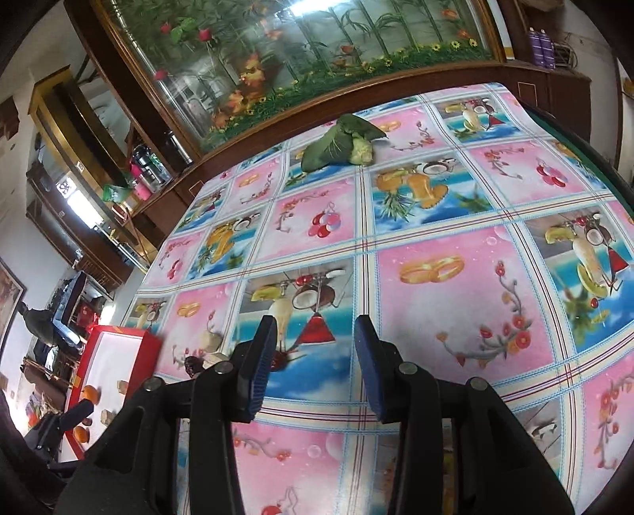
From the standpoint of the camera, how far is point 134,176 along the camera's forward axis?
150.3 centimetres

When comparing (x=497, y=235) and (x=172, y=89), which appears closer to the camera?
(x=497, y=235)

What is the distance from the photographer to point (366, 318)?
11.4 cm

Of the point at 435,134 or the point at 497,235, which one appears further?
the point at 435,134

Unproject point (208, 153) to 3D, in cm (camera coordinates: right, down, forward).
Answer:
(-63.8, -65.4, 127.3)

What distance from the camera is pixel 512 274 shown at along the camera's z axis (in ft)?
0.46

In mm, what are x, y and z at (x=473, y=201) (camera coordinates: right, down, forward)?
(158, -60, 200)

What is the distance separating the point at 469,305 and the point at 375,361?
10.7cm

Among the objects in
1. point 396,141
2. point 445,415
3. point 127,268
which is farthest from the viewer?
point 127,268

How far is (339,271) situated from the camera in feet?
0.72

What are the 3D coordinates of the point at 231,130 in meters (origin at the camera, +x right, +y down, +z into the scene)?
(-0.465, -0.731, 1.171)

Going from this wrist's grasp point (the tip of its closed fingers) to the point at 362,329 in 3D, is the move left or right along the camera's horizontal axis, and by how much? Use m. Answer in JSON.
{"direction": "right", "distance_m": 0.021}

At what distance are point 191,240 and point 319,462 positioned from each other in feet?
1.41

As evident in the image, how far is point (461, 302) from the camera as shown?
14.9cm

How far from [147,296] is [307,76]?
1175mm

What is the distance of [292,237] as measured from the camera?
0.29 m

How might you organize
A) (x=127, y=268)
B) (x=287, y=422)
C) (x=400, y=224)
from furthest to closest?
1. (x=127, y=268)
2. (x=400, y=224)
3. (x=287, y=422)

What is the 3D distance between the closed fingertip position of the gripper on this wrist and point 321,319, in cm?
6.7

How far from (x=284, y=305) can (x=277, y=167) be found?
0.32 m

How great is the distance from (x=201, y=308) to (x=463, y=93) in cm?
54.9

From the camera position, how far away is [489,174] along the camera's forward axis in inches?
8.31

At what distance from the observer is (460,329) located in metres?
0.14

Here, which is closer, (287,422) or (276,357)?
(287,422)

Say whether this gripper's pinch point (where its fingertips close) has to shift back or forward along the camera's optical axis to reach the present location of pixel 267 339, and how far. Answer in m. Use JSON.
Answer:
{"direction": "back", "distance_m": 0.030}

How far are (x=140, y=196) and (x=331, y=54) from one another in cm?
167.8

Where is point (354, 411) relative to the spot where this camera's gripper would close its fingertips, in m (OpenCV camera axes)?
(0.025, 0.061, 0.006)

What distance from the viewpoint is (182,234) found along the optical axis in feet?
1.53
